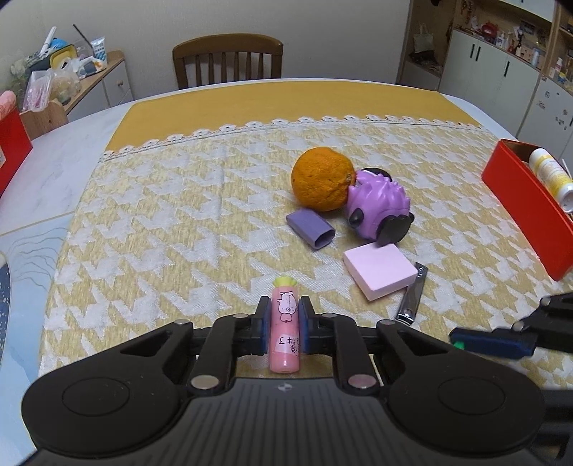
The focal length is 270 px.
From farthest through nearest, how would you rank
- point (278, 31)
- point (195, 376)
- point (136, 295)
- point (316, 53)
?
point (316, 53), point (278, 31), point (136, 295), point (195, 376)

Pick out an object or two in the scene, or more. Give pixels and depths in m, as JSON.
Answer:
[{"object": "purple toy", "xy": [377, 212], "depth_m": 0.183}, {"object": "purple sleeve", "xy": [310, 228], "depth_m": 0.200}, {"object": "pink tube", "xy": [284, 333], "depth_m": 0.125}, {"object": "pink block", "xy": [379, 274], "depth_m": 0.176}, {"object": "orange", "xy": [322, 179], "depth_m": 0.196}, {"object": "nail clipper", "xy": [411, 297], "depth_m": 0.172}]

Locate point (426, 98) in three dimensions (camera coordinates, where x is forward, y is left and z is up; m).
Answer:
(0.455, -0.302, 0.298)

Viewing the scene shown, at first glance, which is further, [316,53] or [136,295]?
[316,53]

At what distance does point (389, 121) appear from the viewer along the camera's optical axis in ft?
1.168

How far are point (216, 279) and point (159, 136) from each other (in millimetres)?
241

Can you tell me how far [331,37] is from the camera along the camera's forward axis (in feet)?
3.057

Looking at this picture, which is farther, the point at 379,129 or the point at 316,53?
the point at 316,53

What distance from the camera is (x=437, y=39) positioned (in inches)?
76.30

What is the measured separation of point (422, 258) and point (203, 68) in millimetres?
1091

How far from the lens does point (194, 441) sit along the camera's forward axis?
40mm

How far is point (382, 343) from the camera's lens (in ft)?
0.280

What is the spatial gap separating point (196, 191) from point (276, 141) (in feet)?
0.387

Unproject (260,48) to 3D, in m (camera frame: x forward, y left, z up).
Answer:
(0.780, 0.083, 0.679)

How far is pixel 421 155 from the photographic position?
0.304 meters

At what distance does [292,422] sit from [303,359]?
0.111 m

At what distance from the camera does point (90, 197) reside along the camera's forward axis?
0.240 meters

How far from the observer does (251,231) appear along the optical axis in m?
0.216
